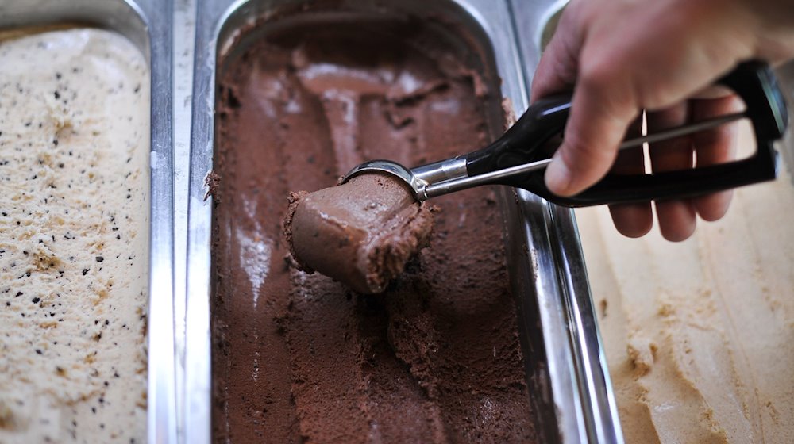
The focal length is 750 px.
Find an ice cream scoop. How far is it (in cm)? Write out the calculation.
Position in the image: (396, 193)
Opposite edges: (289, 236), (785, 117)
Size in the image = √((785 − 289)² + (236 − 117)²) = 510 px
Actual size ≈ 21.8 cm
Depth = focal length × actual size / size in the image = 750 × 21.8 / 510 = 32.1 cm
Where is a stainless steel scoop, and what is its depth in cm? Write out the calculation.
Position in the image: (612, 189)
Opposite edges: (342, 179), (784, 132)
Size in the image = √((784 − 342)² + (179 − 132)²) = 444 px
Actual size ≈ 18.9 cm
Depth = focal length × actual size / size in the image = 750 × 18.9 / 444 = 31.9 cm
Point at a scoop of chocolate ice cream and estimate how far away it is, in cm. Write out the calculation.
Position in the image: (357, 230)
Opposite edges: (284, 235), (430, 225)
Size in the image = √((430 − 284)² + (235 − 225)²) = 146 px
Actual size ≈ 6.2 cm
Depth = focal length × actual size / size in the image = 750 × 6.2 / 146 = 31.8 cm
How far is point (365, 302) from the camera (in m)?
0.345
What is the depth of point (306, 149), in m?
0.407
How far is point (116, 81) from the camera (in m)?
0.385
